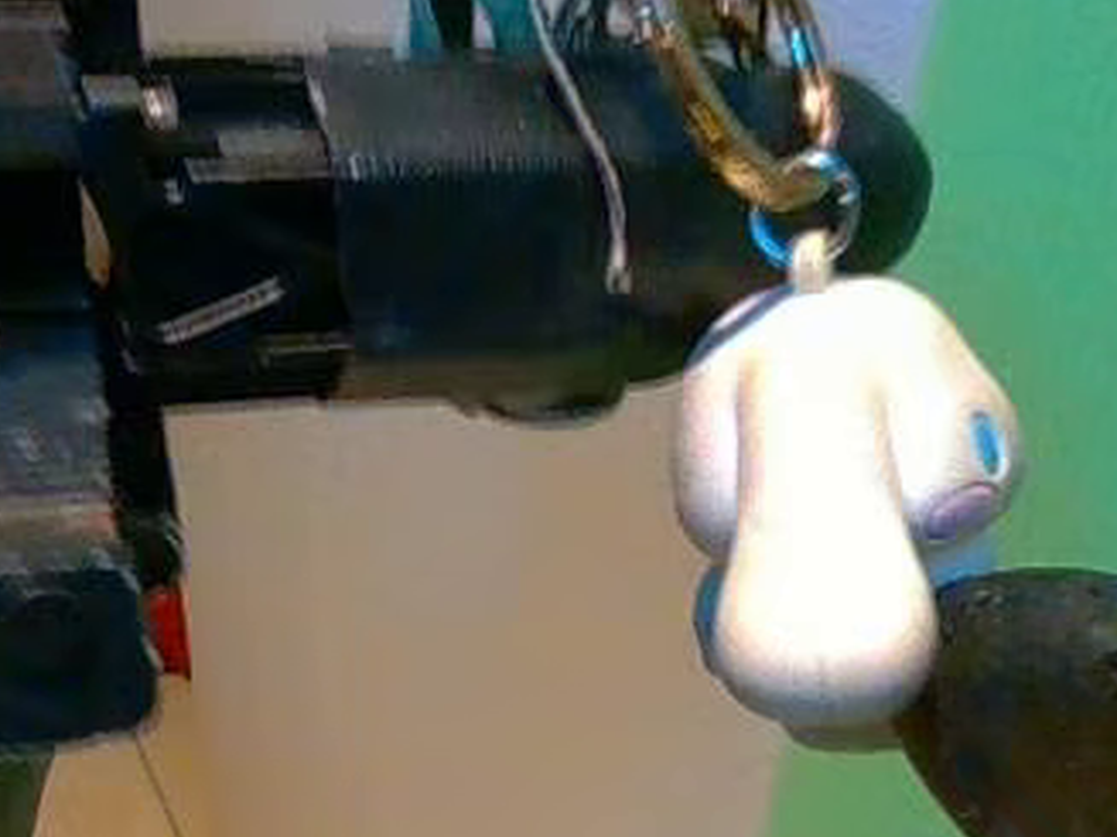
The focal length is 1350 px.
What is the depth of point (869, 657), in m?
0.091
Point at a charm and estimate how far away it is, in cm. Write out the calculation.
Pixel: (838, 517)
Edge pixels: (727, 683), (921, 295)
Span in pixels = √((921 - 727)² + (683 - 295)²) = 434 px
Actual span ≈ 3.3 cm
Distance = focal length · actual span / span in pixels = 1350 · 3.3 / 434 = 10.3 cm
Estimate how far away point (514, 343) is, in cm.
12.0
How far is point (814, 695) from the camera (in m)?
0.093
